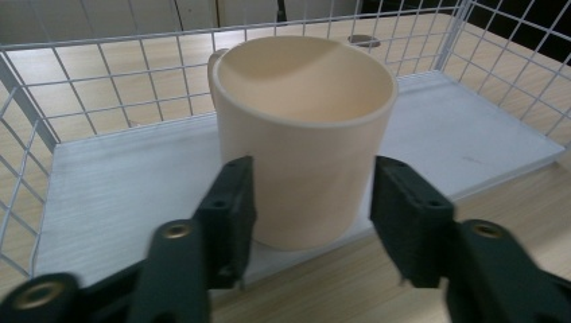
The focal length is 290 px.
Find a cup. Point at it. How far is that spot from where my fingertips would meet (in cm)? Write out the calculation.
Where the fingertips would meet: pixel (310, 181), depth ≈ 11.4 cm
Cup: pixel (303, 135), depth ≈ 8.9 cm
Ahead = object depth − fingertip depth = 8.9 − 11.4 = -2.5 cm
Right of the fingertips ≈ -0.4 cm
Down from the fingertips ≈ -1.5 cm
Distance = √(ahead² + right² + down²) = √((-2.5)² + (-0.4)² + (-1.5)²) = 2.9 cm
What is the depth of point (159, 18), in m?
1.58
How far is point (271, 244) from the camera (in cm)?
16.2
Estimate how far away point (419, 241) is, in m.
0.07
